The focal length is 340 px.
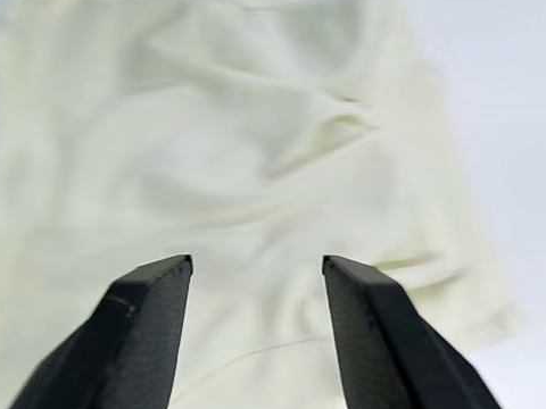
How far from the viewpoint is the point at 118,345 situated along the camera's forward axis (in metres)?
0.056

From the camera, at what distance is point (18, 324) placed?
6.69 inches

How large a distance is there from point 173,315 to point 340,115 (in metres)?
0.219

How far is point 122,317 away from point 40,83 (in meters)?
0.220

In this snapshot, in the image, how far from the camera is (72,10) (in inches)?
9.64

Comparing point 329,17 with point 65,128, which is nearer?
point 65,128

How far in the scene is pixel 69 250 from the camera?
7.59 inches

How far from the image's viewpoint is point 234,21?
0.274m

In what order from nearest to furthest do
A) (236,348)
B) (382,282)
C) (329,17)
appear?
(382,282), (236,348), (329,17)

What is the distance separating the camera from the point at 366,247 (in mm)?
236

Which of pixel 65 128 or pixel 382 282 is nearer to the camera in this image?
pixel 382 282

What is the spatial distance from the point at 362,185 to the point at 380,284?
187 millimetres

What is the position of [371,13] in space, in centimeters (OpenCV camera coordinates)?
(8.1, -15.7, 30.9)

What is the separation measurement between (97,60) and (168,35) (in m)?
0.052

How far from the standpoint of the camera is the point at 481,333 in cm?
23.6

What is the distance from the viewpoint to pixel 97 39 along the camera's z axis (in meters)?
0.241

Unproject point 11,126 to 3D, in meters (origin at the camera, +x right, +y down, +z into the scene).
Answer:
(-0.155, -0.046, 0.207)

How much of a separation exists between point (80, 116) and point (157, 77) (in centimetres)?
5.7

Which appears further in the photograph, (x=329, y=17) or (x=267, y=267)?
(x=329, y=17)

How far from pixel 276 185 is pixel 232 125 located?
5.2cm

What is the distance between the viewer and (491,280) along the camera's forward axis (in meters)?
0.253

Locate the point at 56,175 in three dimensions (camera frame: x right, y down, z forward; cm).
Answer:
(-12.8, -1.7, 20.2)

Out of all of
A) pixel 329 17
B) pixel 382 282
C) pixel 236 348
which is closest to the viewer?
pixel 382 282
